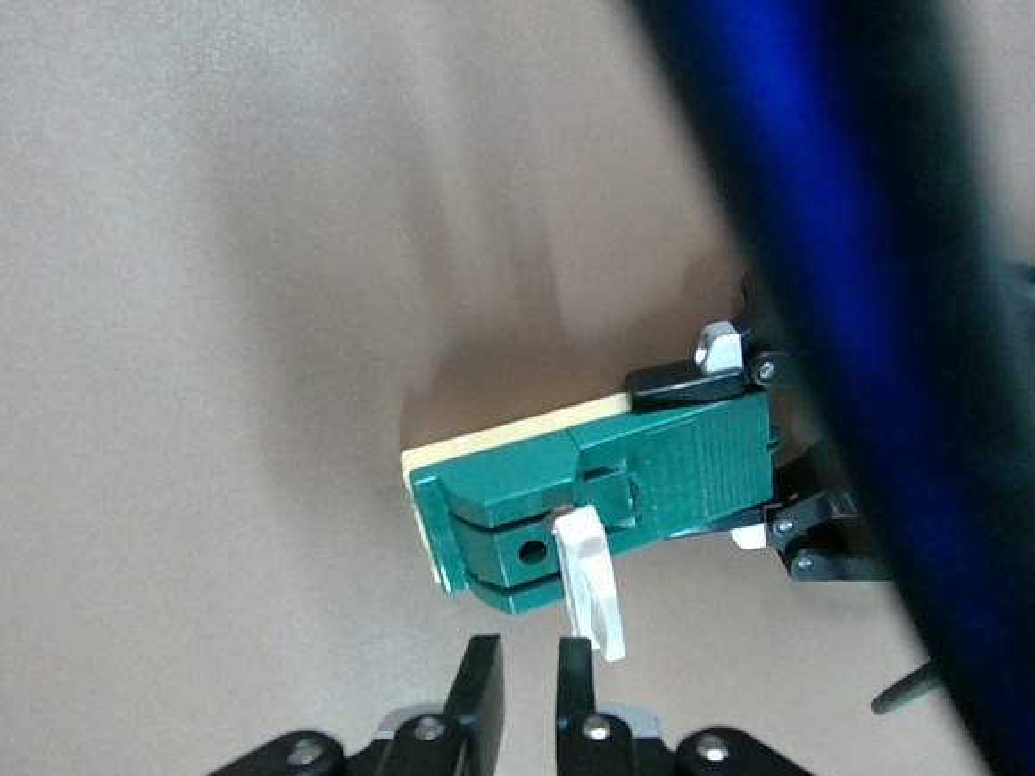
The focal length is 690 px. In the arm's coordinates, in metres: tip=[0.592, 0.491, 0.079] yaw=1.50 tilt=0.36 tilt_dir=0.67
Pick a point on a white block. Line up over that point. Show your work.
White block: pixel (591, 598)
Spot straight below the gripper: (501, 582)
Offset right in the picture ≈ 0.023 m
Offset up in the picture ≈ 0.002 m
Picture right, in the arm's axes = (cos(yaw), sin(yaw)) = (cos(1.50), sin(1.50)) = (0.071, 0.997)
Picture up, in the arm's axes = (-sin(yaw), cos(yaw)) = (-0.997, 0.071)
Move = offset right * picture right + offset up * picture up = 0.023 * (0.071, 0.997) + 0.002 * (-0.997, 0.071) = (0.000, 0.023) m
New position = tip + move = (0.592, 0.491) + (0.000, 0.023) = (0.592, 0.514) m
Distance to move = sqrt(0.000^2 + 0.023^2) = 0.023 m
Already lined up (within 0.02 m)? 0.023 >= 0.02, so no
